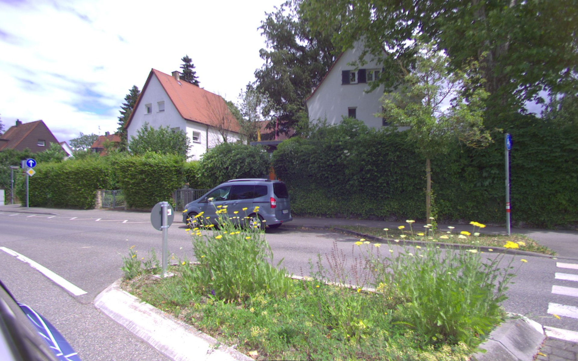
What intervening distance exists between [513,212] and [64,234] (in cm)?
1456

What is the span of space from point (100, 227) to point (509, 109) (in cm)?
1587

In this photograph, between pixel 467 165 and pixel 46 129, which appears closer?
pixel 467 165

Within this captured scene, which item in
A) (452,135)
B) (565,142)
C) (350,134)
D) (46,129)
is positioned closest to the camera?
(452,135)

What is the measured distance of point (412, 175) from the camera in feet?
36.2

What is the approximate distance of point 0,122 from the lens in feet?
176

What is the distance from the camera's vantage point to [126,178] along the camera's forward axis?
17.7m

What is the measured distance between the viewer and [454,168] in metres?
10.5

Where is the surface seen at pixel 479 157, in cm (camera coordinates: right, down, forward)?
(654, -71, 1007)

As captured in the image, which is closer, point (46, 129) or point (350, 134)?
point (350, 134)

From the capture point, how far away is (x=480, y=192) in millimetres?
10092

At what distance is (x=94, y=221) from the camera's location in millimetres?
14459

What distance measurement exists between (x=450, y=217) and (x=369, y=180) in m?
3.10

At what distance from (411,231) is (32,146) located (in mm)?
55116

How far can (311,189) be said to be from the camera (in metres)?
12.9

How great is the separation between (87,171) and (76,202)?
2.42 metres

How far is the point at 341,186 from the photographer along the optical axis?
1214cm

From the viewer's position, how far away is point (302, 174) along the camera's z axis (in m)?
12.9

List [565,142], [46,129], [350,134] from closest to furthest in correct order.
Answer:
[565,142]
[350,134]
[46,129]

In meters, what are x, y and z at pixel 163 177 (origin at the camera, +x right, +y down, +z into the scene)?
(-6.69, -0.12, 16.55)

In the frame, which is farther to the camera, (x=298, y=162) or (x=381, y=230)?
(x=298, y=162)

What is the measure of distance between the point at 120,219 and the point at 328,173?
10.8 m

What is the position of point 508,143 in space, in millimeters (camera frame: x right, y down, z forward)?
(7179, -1129, 9645)
